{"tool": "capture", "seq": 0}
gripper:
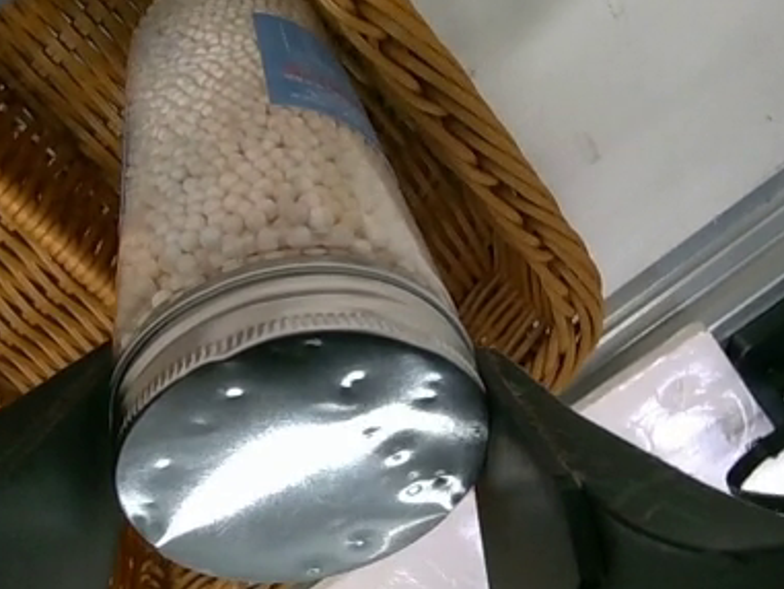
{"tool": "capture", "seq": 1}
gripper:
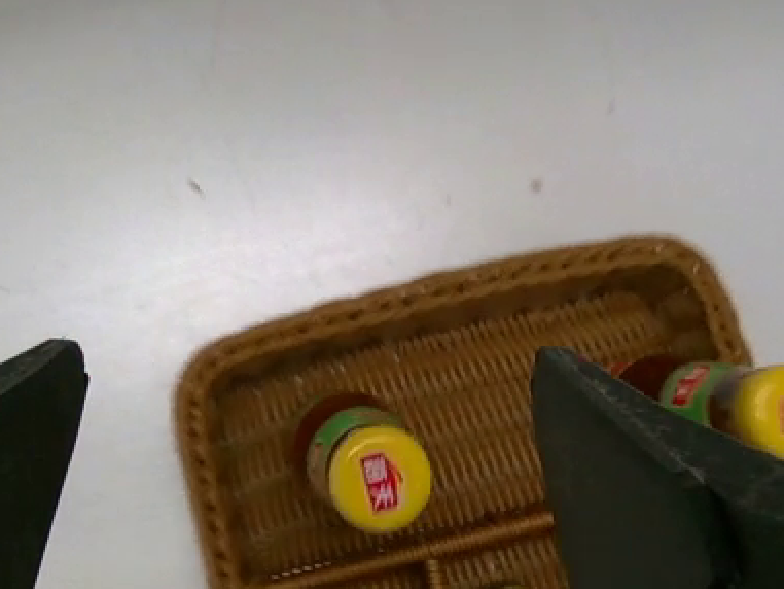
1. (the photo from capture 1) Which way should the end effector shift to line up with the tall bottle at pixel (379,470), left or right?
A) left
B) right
B
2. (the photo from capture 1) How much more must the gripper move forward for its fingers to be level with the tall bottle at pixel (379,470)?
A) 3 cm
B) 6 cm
A
